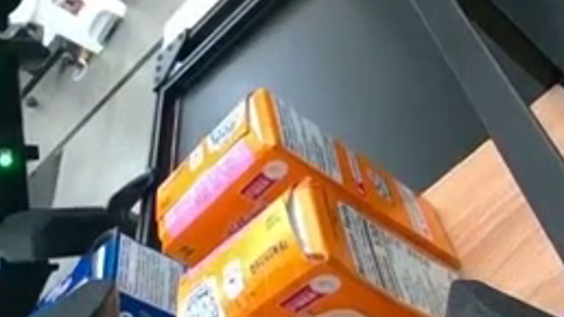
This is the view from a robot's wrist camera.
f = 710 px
Prompt: Depth check: is the surface at column 276, row 145 in front of the surface at column 1, row 151 from the camera's point of view? Answer in JSON.
Response: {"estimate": true}

Prompt: What is the distance between the camera and the surface at column 309, row 75 (cm)? Answer in JSON.
Response: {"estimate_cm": 60.4}

Prompt: In this photo, does the surface at column 191, row 75 lie less than 50 cm from the point the shot was taken from? Answer in JSON.
Response: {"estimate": false}

Prompt: If I'm looking through this camera, how far away is the surface at column 471, row 29 (cm)? Answer in JSON.
Response: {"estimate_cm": 19.7}

Prompt: Can you tell how far the surface at column 324, row 112 is from the camera (cm)? Answer in JSON.
Response: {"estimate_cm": 56.2}

Prompt: Compute the depth of the surface at column 506, row 121 in camera coordinates. Measure in cm. Answer in JSON.
Response: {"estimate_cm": 17.2}

